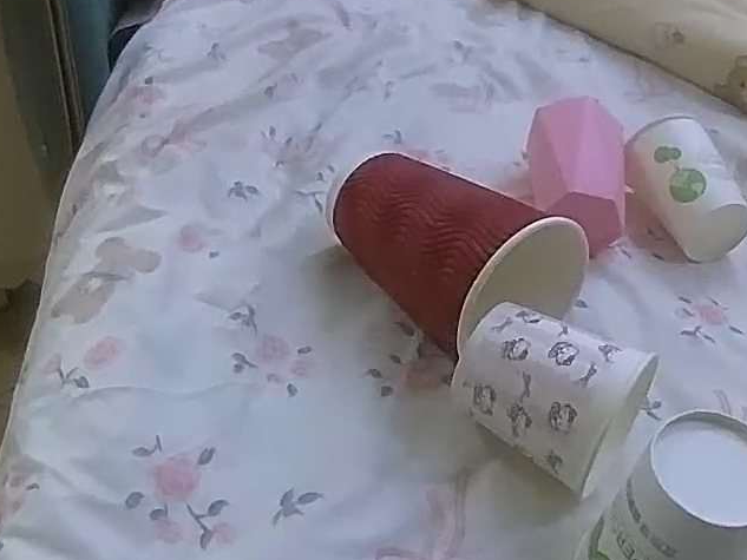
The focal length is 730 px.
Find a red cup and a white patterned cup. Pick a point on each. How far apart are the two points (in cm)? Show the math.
Red cup: at (447, 243), depth ≈ 32.6 cm
White patterned cup: at (558, 393), depth ≈ 28.6 cm
Offset across the image ≈ 8.0 cm
Depth offset = 32.6 − 28.6 = 4.0 cm
Total distance = √(offset across the image² + depth offset²) = √(8.0² + 4.0²) = 8.9 cm
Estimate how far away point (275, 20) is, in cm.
59.0
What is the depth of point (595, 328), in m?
0.393
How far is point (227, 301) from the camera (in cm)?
36.5
